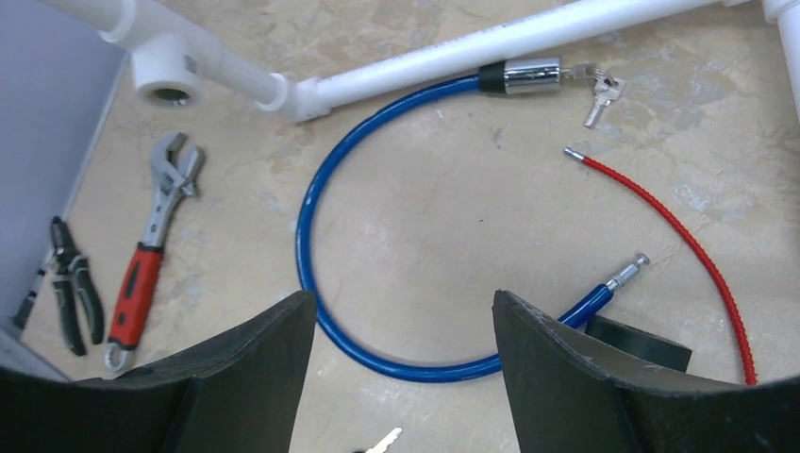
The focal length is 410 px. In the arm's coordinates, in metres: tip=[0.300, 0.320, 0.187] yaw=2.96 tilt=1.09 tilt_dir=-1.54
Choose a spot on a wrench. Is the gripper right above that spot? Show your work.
Wrench: at (156, 226)
Where the gripper would land: (490, 317)
Gap right in the image ≈ -0.345 m
Gap up in the image ≈ 0.095 m
Image right, in the arm's axes = (cos(yaw), sin(yaw)) = (cos(2.96), sin(2.96)) = (-0.984, 0.181)
Image up, in the arm's axes = (-sin(yaw), cos(yaw)) = (-0.181, -0.984)
Move = gap right × image right + gap up × image up = -0.345 × (-0.984, 0.181) + 0.095 × (-0.181, -0.984) = (0.322, -0.156) m
Target = tip + move = (0.300, 0.320) + (0.322, -0.156) = (0.622, 0.164) m
Length of the move = √(0.322² + (-0.156)²) = 0.358 m
Lined up (within 0.02 m)? 0.358 ≥ 0.02, so no
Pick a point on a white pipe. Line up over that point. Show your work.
White pipe: at (425, 57)
Where the gripper would land: (490, 317)
Gap right in the image ≈ -0.034 m
Gap up in the image ≈ 0.202 m
Image right, in the arm's axes = (cos(yaw), sin(yaw)) = (cos(2.96), sin(2.96)) = (-0.984, 0.181)
Image up, in the arm's axes = (-sin(yaw), cos(yaw)) = (-0.181, -0.984)
Move = gap right × image right + gap up × image up = -0.034 × (-0.984, 0.181) + 0.202 × (-0.181, -0.984) = (-0.003, -0.205) m
Target = tip + move = (0.300, 0.320) + (-0.003, -0.205) = (0.297, 0.115) m
Length of the move = √((-0.003)² + (-0.205)²) = 0.205 m
Lined up to begin with (within 0.02 m)? 0.205 ≥ 0.02, so no
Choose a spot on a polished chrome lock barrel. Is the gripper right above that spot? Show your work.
Polished chrome lock barrel: at (531, 75)
Where the gripper would land: (490, 317)
Gap right in the image ≈ 0.044 m
Gap up in the image ≈ 0.173 m
Image right, in the arm's axes = (cos(yaw), sin(yaw)) = (cos(2.96), sin(2.96)) = (-0.984, 0.181)
Image up, in the arm's axes = (-sin(yaw), cos(yaw)) = (-0.181, -0.984)
Move = gap right × image right + gap up × image up = 0.044 × (-0.984, 0.181) + 0.173 × (-0.181, -0.984) = (-0.075, -0.162) m
Target = tip + move = (0.300, 0.320) + (-0.075, -0.162) = (0.225, 0.158) m
Length of the move = √((-0.075)² + (-0.162)²) = 0.179 m
Lined up (within 0.02 m)? 0.179 ≥ 0.02, so no
